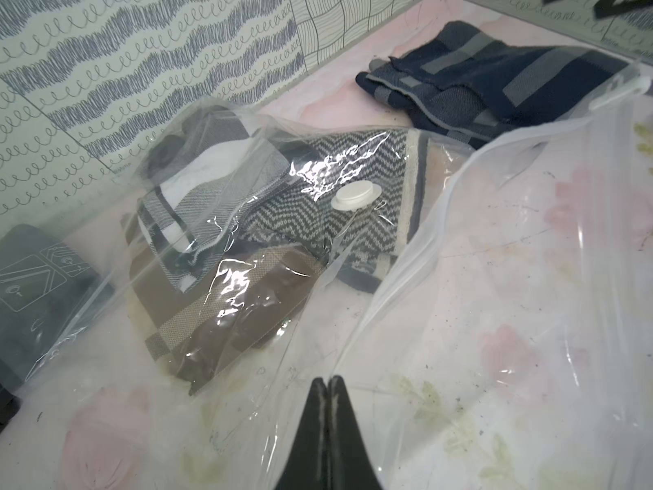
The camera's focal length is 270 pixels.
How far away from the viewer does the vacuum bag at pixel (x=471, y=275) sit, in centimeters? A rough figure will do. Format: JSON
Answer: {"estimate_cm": 31}
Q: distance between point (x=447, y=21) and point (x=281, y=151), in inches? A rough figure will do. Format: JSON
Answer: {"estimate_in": 18}
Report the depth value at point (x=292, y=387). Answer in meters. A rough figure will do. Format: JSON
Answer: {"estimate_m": 0.30}
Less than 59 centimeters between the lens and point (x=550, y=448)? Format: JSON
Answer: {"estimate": true}
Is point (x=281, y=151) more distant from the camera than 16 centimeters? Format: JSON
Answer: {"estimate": true}
